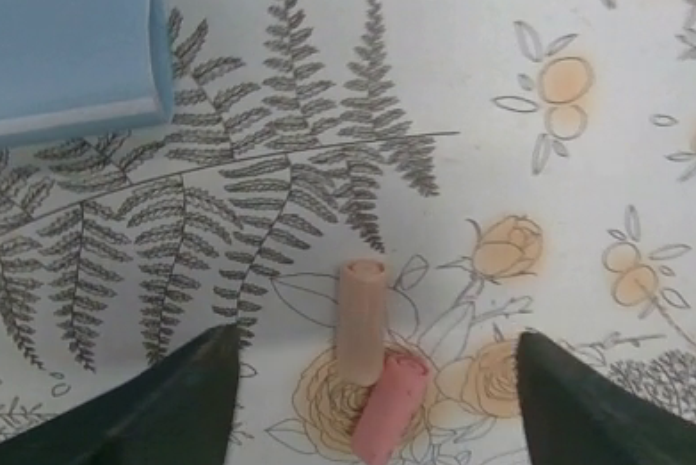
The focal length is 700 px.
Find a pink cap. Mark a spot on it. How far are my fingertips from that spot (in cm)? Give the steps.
Where the fingertips would meet: pixel (376, 347), depth: about 14.9 cm
Pink cap: pixel (394, 403), depth: about 18.9 cm
Ahead = object depth - fingertip depth = 18.9 - 14.9 = 4.0 cm
Right of the fingertips: about 0.4 cm
Down from the fingertips: about 2.0 cm
Distance = sqrt(ahead^2 + right^2 + down^2) = sqrt(4.0^2 + 0.4^2 + 2.0^2) = 4.5 cm
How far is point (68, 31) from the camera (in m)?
0.130
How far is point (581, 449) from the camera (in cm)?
10.2
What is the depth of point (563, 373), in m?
0.115
